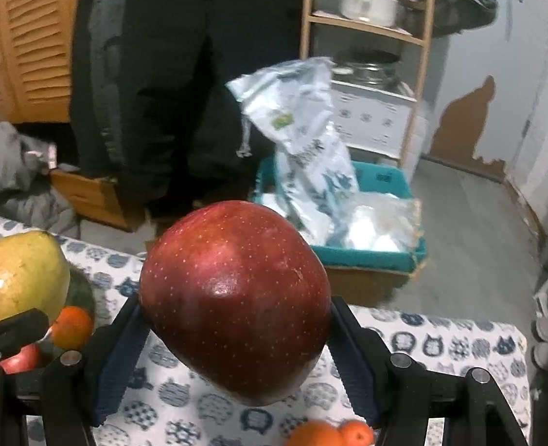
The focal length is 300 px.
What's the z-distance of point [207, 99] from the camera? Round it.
23 inches
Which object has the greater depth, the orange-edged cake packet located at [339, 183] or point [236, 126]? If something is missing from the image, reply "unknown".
unknown
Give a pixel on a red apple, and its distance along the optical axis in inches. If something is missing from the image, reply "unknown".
[234, 303], 3 inches
